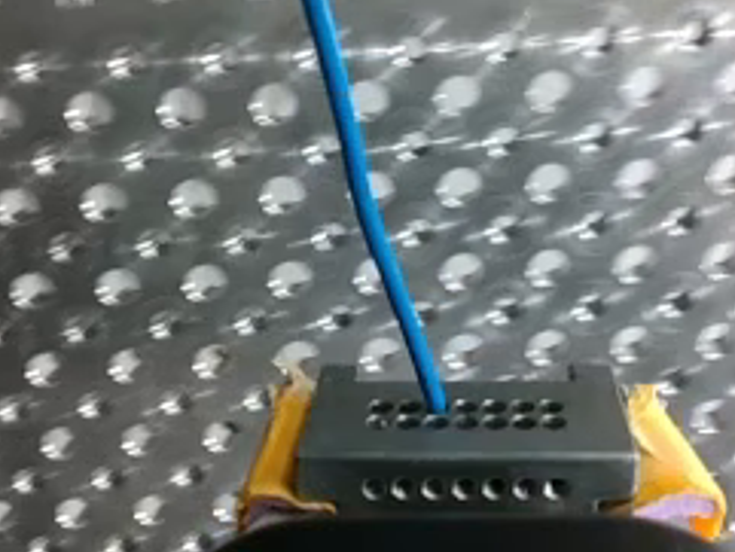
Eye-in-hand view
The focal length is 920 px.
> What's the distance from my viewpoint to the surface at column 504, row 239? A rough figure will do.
Approximately 0.21 meters.
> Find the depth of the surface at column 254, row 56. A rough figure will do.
Approximately 0.20 meters.
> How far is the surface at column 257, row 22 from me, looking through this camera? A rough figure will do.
Approximately 0.20 meters.
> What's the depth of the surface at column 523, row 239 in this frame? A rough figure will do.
Approximately 0.21 meters.
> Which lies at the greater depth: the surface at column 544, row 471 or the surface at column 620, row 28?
The surface at column 620, row 28.
